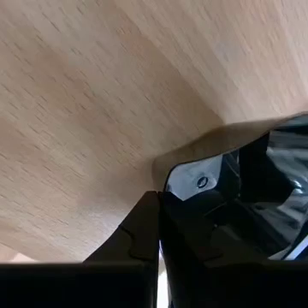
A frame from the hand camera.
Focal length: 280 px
the glossy black mini plate at pixel (x=288, y=185) range from camera - 5.5 in
the point at (x=155, y=201)/the point at (x=217, y=129) closer to camera - the point at (x=155, y=201)
distance camera to the point at (x=3, y=179) - 4.0 in
the glossy black mini plate at pixel (x=288, y=185) / the point at (x=155, y=201) distance - 3.1 in
camera depth of the point at (x=133, y=185) - 5.1 in
viewer distance to the point at (x=198, y=73) - 4.8 in
farthest of the point at (x=102, y=270) and the point at (x=235, y=216) - the point at (x=235, y=216)
